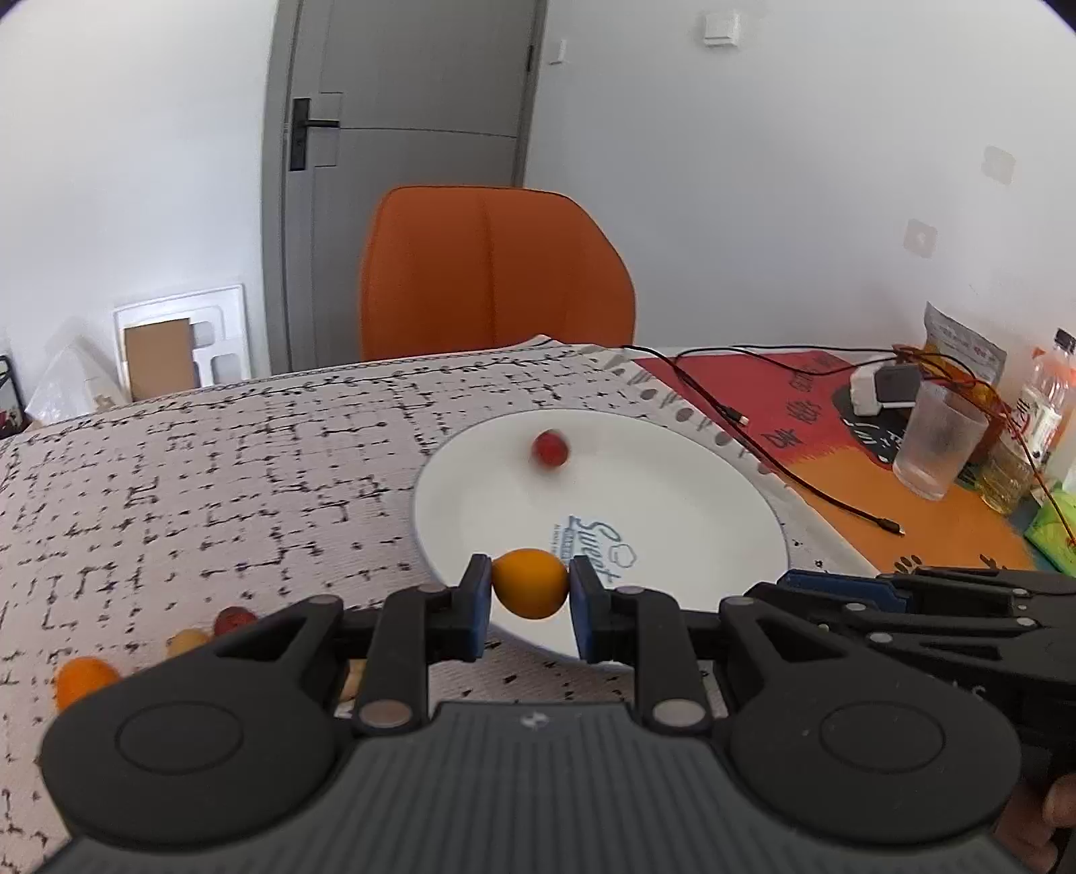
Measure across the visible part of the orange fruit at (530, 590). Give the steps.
Physical span ≈ 2.0 cm
Endpoints: (530, 548), (530, 618)
Apparent span = 618 - 548 = 70 px
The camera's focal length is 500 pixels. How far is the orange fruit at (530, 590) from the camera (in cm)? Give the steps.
Depth = focal length × physical span / apparent span = 500 × 2.0 / 70 = 14.3 cm
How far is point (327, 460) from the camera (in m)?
0.323
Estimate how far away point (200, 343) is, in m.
1.325
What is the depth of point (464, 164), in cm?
148.0
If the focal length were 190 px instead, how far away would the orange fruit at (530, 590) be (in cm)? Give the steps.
Depth = focal length × physical span / apparent span = 190 × 2.0 / 70 = 5.4 cm
